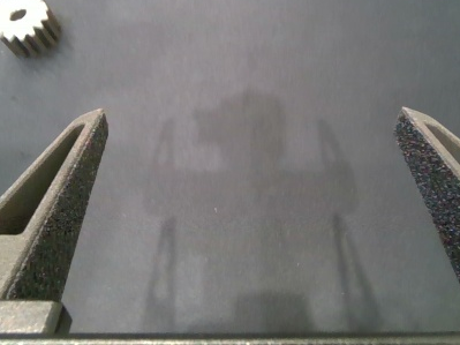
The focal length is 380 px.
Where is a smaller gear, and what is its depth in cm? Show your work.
Position in the image: (23, 23)
Opposite edges: (1, 38), (47, 8)
Size in pixels = √((47 - 1)² + (38 - 8)²) = 55 px
Real size ≈ 3.8 cm
Depth = focal length · real size / size in pixels = 380 · 3.8 / 55 = 26.3 cm
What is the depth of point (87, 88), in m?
0.268
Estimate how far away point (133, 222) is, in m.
0.231
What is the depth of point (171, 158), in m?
0.245
